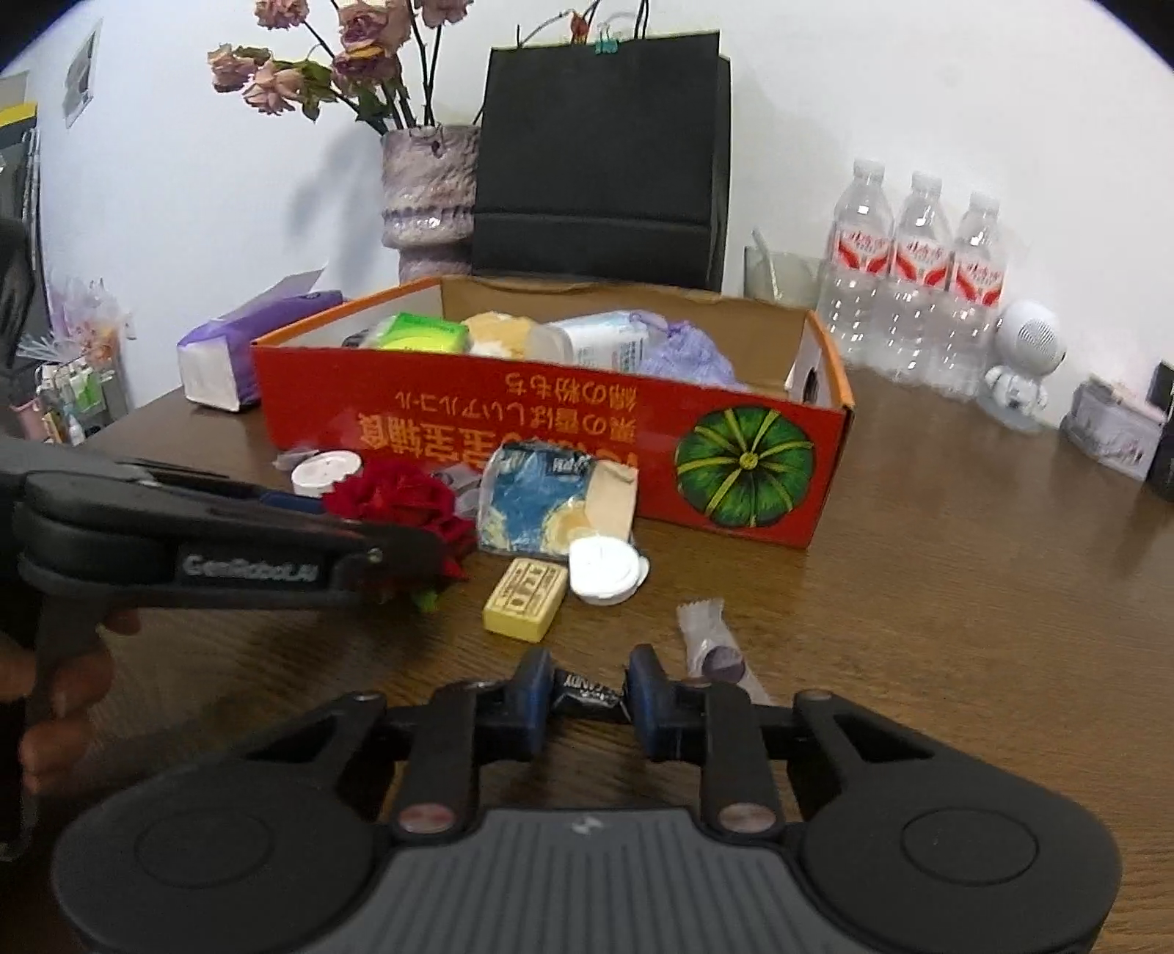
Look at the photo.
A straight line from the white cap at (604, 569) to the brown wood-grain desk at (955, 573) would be 17.5 cm long.
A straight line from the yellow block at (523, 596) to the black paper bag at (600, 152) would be 44.4 cm long.
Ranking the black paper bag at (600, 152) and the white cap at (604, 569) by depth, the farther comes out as the black paper bag.
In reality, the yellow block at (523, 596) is 2.4 cm wide.
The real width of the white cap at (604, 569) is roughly 3.1 cm.
